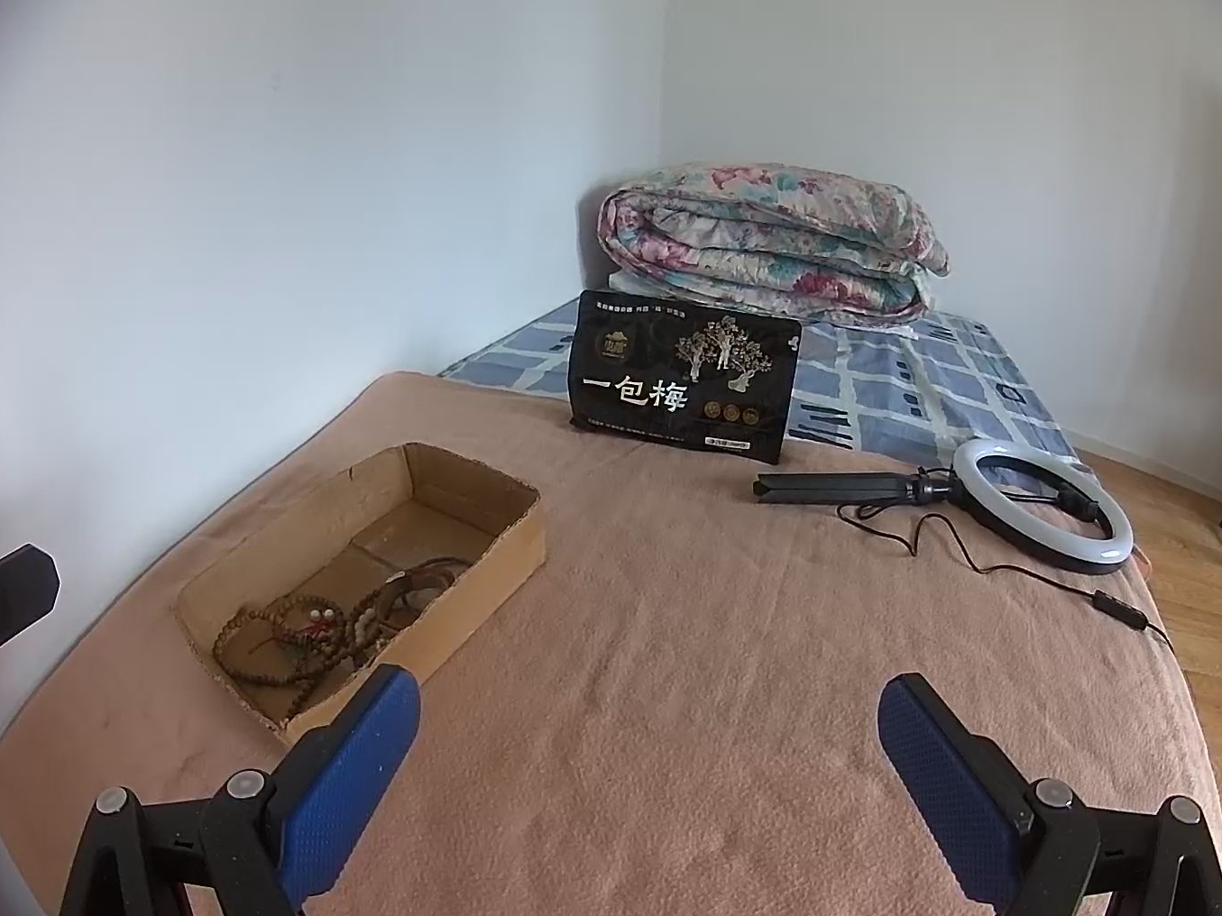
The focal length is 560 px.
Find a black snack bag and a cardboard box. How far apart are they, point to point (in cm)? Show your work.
Black snack bag: pixel (666, 370), depth ≈ 56.5 cm
Cardboard box: pixel (416, 501), depth ≈ 48.6 cm
Difference in the image plane ≈ 27.2 cm
Depth difference = 56.5 − 48.6 = 7.9 cm
Distance = √(difference in the image plane² + depth difference²) = √(27.2² + 7.9²) = 28.3 cm
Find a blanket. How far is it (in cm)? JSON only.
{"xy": [782, 241], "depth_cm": 103.4}
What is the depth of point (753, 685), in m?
0.346
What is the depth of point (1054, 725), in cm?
29.9
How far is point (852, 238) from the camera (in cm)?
96.6
